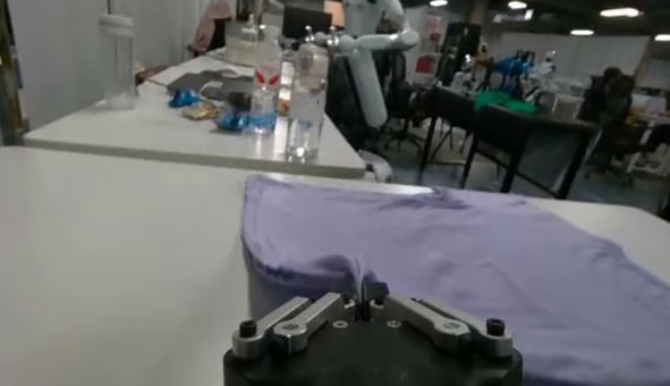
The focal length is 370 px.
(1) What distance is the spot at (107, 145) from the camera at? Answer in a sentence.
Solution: Along the camera's viewing axis, the spot at (107, 145) is 63.8 centimetres out.
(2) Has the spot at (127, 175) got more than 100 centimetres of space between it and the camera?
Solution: nope
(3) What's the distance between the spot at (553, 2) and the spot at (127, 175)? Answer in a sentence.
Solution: The segment joining the spot at (553, 2) and the spot at (127, 175) has a length of 625.7 centimetres.
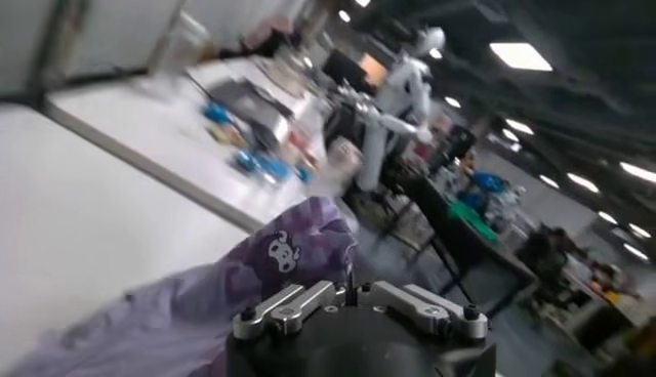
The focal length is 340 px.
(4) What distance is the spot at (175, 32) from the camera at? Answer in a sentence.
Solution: Along the camera's viewing axis, the spot at (175, 32) is 77.3 centimetres out.
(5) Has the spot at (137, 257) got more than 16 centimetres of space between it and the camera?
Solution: yep
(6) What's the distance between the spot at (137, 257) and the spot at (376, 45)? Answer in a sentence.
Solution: The segment joining the spot at (137, 257) and the spot at (376, 45) has a length of 582.8 centimetres.
